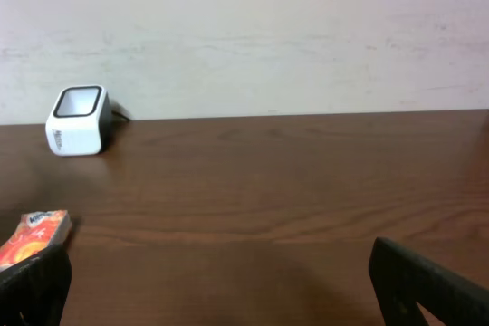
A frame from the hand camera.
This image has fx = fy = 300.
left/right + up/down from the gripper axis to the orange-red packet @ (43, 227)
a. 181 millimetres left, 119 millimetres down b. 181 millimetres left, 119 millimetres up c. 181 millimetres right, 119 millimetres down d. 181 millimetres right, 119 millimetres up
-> a.
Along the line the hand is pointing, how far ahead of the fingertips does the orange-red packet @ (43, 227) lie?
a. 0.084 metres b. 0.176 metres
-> b.
